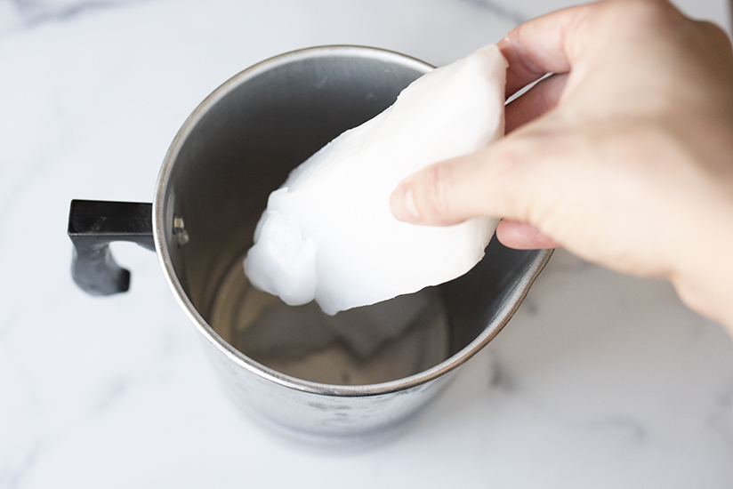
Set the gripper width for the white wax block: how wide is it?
6.9 cm
